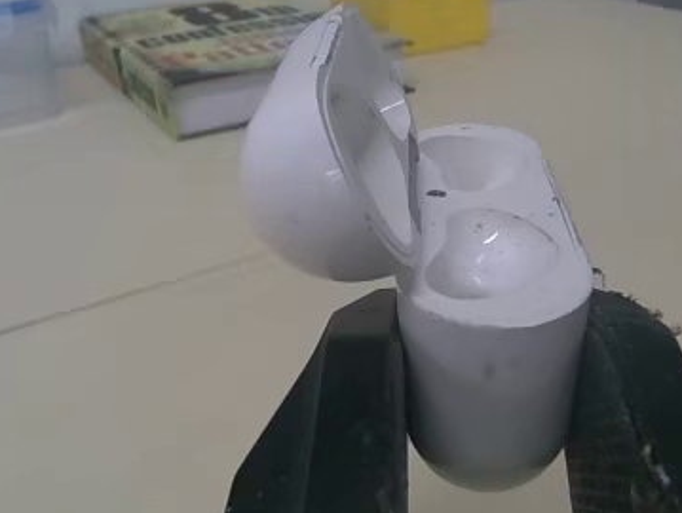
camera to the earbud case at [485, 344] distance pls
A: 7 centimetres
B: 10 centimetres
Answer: A: 7 centimetres
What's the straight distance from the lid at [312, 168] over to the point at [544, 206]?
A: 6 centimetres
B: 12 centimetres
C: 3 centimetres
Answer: C: 3 centimetres
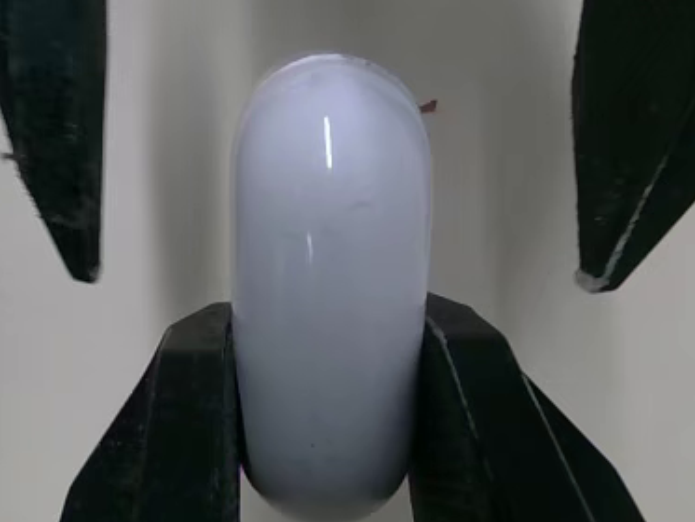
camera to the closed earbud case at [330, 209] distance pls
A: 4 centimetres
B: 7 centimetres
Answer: B: 7 centimetres
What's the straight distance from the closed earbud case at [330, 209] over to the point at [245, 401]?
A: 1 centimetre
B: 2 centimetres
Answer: B: 2 centimetres
